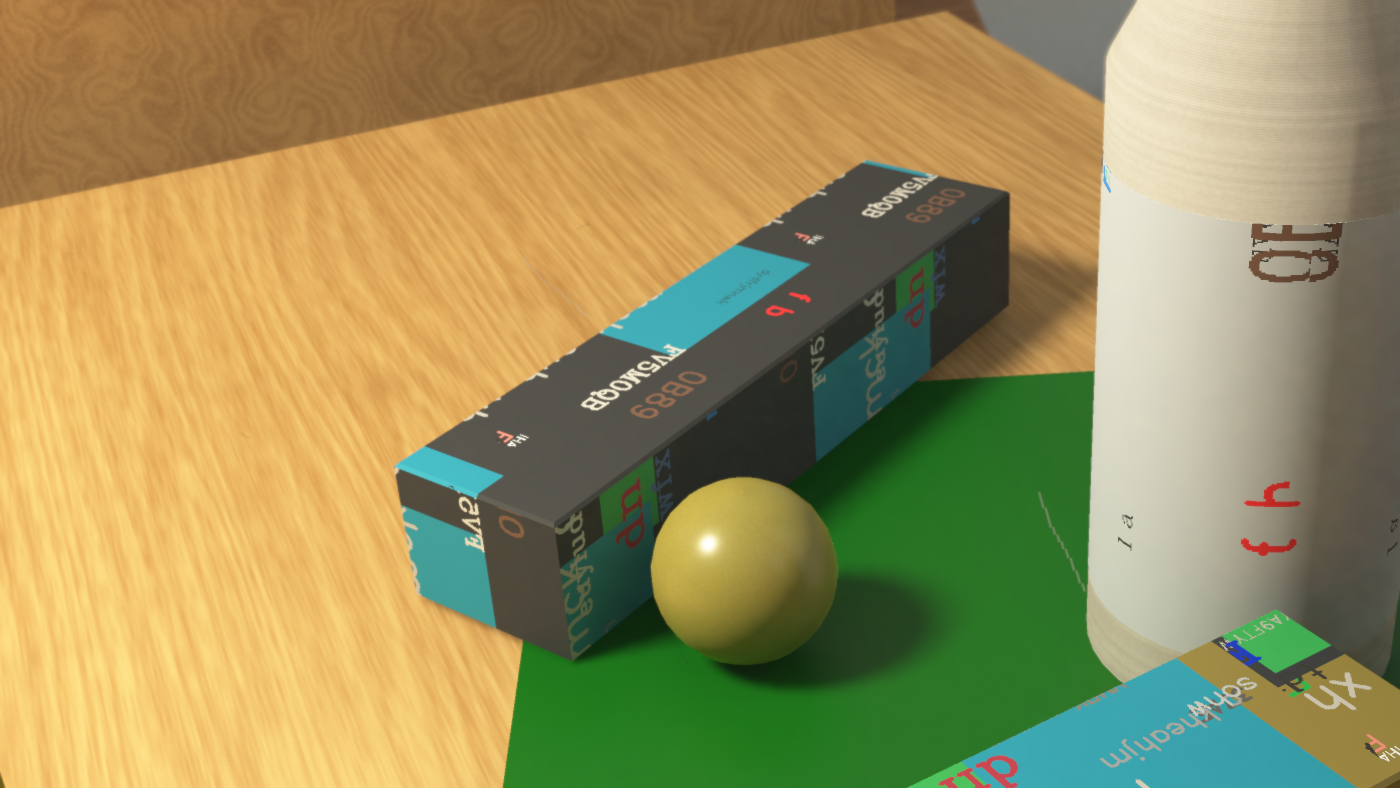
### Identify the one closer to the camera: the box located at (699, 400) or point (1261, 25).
point (1261, 25)

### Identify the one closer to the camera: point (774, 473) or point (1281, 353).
point (1281, 353)

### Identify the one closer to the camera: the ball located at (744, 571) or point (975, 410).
ball located at (744, 571)

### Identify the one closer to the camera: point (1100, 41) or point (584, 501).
point (584, 501)

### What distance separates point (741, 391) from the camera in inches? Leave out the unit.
17.7

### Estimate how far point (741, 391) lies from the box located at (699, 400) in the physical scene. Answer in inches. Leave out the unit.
0.4

